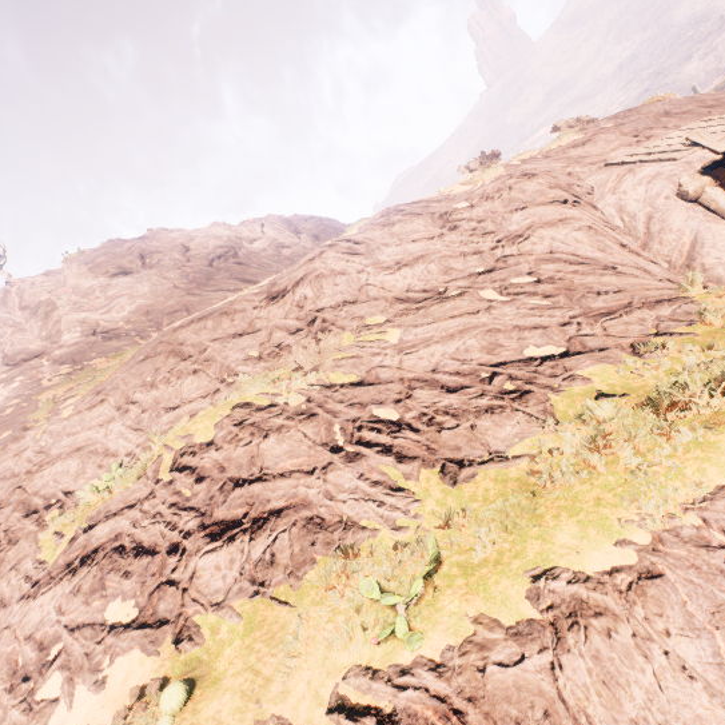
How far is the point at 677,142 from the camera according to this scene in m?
11.1

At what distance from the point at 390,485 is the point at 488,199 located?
28.5 feet

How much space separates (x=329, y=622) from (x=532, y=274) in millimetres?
7340

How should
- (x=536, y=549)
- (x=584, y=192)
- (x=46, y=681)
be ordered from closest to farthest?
(x=536, y=549)
(x=46, y=681)
(x=584, y=192)

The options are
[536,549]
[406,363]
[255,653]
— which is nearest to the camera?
[536,549]

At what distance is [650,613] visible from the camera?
3.04 metres

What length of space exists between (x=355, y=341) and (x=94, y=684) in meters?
6.22

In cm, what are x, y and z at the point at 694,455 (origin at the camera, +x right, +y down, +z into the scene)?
(280, 78, 380)

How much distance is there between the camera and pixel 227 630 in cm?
449

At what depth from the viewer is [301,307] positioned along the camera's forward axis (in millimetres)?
10709

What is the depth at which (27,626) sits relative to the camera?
577 cm

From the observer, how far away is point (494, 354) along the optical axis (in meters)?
6.95

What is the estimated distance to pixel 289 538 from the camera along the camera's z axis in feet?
17.0

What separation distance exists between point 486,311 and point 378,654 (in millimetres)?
6034

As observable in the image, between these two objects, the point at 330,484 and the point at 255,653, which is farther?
the point at 330,484

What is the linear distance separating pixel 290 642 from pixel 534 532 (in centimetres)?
236

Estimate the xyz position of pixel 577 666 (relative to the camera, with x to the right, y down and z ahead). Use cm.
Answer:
(139, 198, 293)

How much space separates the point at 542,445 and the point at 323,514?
2755 mm

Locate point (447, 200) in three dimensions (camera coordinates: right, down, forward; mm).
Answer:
(2475, -4758, 12532)

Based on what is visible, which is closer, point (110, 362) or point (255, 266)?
point (110, 362)

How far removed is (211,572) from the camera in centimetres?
522

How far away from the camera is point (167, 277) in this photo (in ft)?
95.1

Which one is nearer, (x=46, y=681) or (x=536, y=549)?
(x=536, y=549)
